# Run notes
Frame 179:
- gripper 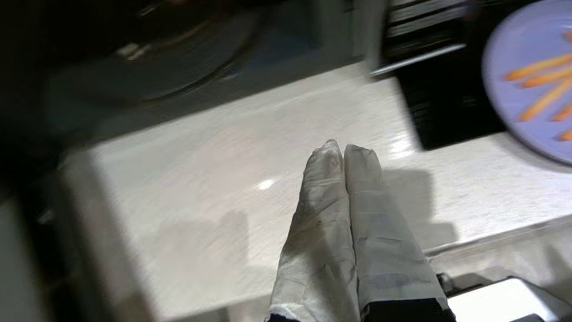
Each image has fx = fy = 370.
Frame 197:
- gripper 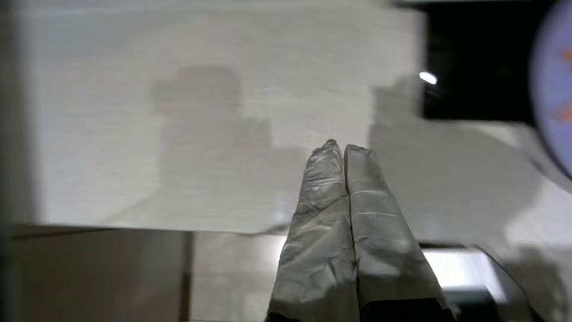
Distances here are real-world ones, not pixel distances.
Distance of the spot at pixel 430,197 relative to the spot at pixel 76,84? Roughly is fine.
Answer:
Approx. 33 centimeters.
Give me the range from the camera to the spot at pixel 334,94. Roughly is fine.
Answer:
Approx. 32 centimeters.
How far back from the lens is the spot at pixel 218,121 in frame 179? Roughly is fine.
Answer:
Approx. 42 centimeters.
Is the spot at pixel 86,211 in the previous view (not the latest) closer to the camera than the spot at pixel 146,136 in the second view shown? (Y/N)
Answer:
N.
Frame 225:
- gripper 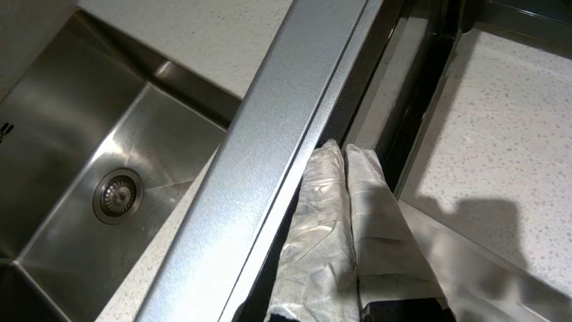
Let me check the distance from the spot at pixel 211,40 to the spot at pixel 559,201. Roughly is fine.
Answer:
Approx. 43 centimeters.
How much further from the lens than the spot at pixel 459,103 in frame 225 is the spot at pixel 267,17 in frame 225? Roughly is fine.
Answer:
Approx. 10 centimeters.
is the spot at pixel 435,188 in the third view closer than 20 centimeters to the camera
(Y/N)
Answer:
N.
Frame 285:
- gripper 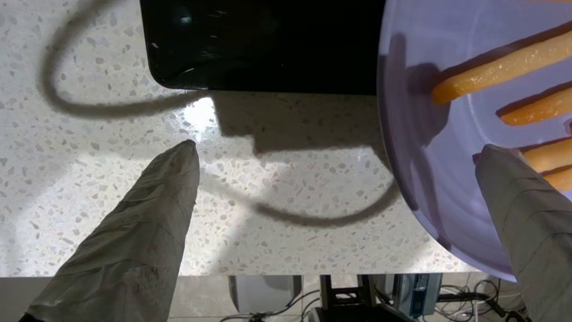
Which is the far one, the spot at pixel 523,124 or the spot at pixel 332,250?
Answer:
The spot at pixel 332,250.
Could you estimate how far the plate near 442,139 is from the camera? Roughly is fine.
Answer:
Approx. 15 centimeters.
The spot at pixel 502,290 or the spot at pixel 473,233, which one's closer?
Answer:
The spot at pixel 473,233.
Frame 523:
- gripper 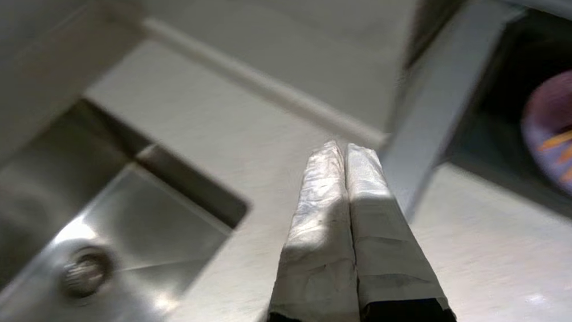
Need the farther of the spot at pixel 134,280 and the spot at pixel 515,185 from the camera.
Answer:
The spot at pixel 134,280.
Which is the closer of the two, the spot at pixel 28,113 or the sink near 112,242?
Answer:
The spot at pixel 28,113.
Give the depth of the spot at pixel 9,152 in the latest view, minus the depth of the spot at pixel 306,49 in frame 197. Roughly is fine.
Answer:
28 centimeters.
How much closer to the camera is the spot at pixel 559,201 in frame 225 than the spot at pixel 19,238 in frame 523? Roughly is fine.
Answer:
37 centimeters.
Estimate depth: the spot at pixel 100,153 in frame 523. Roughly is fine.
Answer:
Approx. 74 centimeters.
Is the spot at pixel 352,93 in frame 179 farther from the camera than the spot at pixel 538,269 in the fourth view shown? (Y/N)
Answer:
Y.
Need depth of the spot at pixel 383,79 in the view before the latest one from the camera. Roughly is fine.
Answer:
Approx. 12 centimeters.
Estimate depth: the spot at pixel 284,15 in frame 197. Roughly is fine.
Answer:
Approx. 33 centimeters.
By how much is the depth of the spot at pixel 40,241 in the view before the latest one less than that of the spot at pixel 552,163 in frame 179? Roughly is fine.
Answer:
17 centimeters.
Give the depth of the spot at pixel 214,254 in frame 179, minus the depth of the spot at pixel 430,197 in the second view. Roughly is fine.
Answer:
7 centimeters.
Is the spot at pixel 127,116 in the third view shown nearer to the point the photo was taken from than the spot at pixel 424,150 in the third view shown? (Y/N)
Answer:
N.
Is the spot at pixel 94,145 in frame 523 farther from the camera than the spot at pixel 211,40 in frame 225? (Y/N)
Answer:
Y.
